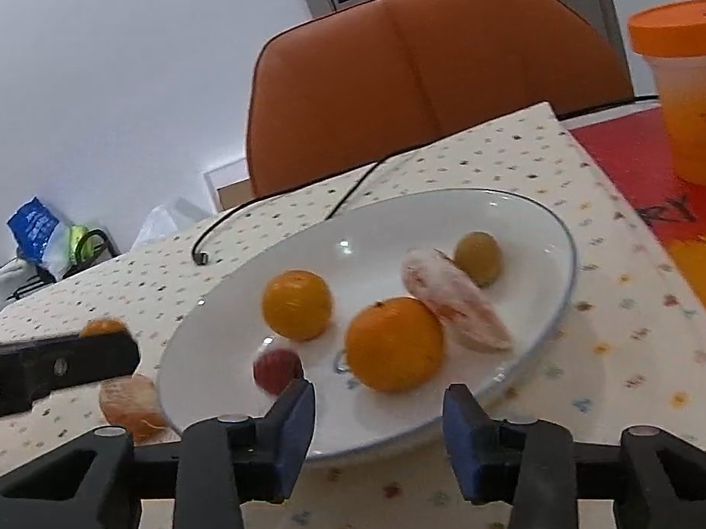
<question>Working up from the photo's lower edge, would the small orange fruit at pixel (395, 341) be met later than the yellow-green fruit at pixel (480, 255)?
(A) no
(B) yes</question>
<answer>A</answer>
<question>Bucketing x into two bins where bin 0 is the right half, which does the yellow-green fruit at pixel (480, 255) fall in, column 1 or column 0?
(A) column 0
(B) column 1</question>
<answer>A</answer>
